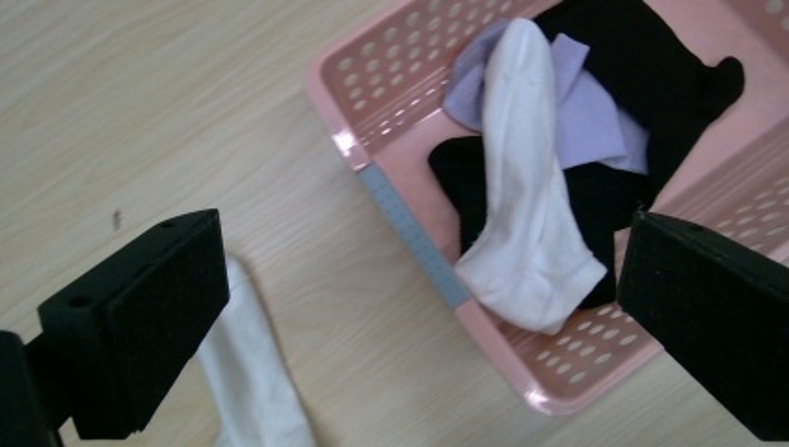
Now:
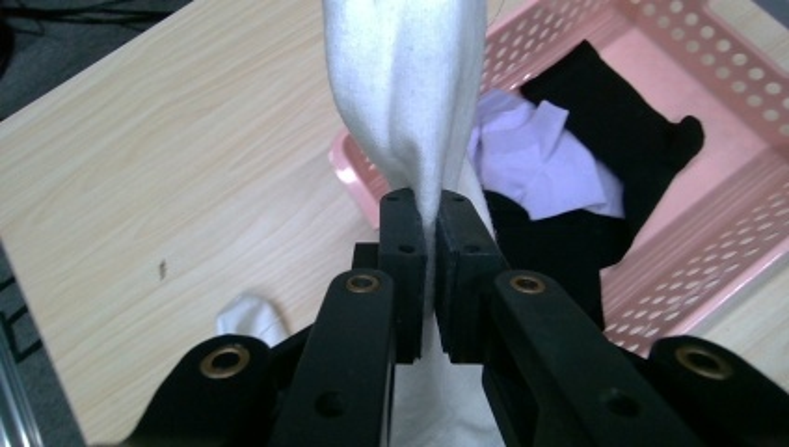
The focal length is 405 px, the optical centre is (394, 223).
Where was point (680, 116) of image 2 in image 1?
[718, 58]
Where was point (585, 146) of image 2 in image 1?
[605, 89]
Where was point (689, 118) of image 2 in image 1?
[729, 59]
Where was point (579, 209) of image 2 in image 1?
[594, 162]
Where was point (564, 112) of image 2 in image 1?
[584, 48]
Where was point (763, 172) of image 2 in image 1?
out of view
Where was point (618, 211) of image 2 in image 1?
[640, 165]
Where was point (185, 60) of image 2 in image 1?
out of view
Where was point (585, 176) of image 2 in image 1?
[603, 124]
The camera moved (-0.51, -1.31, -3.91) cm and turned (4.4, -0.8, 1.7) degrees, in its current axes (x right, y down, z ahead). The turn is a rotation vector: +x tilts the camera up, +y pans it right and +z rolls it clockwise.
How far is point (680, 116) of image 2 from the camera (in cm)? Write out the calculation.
Match in image 1: (718, 58)
Lens distortion: small
With the camera's turn undone = (718, 58) rotated by (-4.4, 0.8, -1.7) degrees = (713, 82)
Disparity in y = 82 - 116 = -34 px
Pixels from centre = 82 - 223 = -141 px
Depth = (focal length * move down - pixels from centre * move ahead) / disparity = (405 * (-1.31) - (-141) * (-3.91)) / (-34) = (-530.55 - 551.31) / (-34) = -1081.86 / (-34) = 31.8 cm
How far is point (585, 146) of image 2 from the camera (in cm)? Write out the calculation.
Match in image 1: (605, 89)
Lens distortion: small
With the camera's turn undone = (605, 89) rotated by (-4.4, 0.8, -1.7) degrees = (604, 116)
Disparity in y = 116 - 146 = -30 px
Pixels from centre = 116 - 223 = -107 px
Depth = (focal length * move down - pixels from centre * move ahead) / disparity = (405 * (-1.31) - (-107) * (-3.91)) / (-30) = (-530.55 - 418.37) / (-30) = -948.92 / (-30) = 31.6 cm
